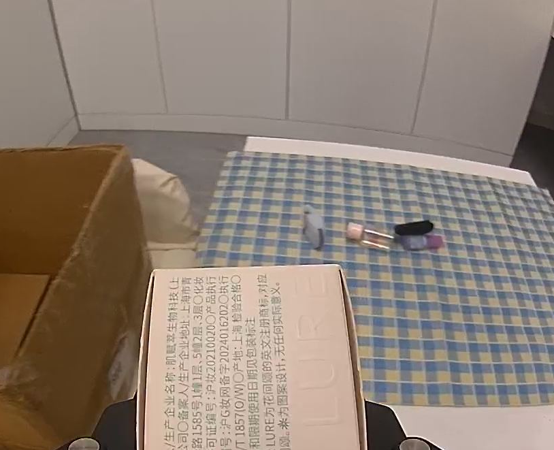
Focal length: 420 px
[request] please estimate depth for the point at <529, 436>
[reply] 35.1 cm
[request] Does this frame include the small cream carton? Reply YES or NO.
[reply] YES
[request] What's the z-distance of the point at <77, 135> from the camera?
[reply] 164.4 cm
